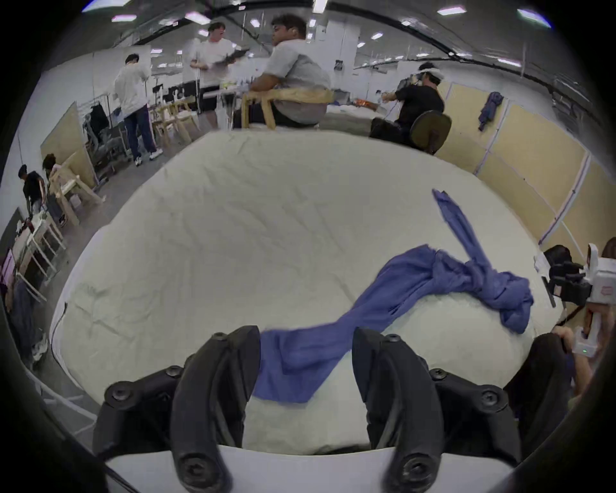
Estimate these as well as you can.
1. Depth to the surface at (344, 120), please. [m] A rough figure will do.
1.56 meters
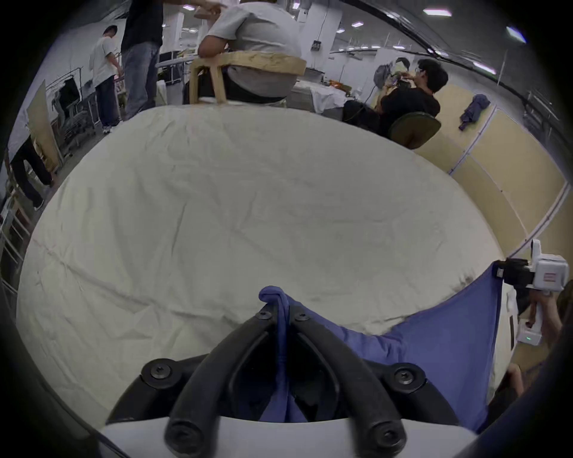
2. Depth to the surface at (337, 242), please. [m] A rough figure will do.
0.24 meters
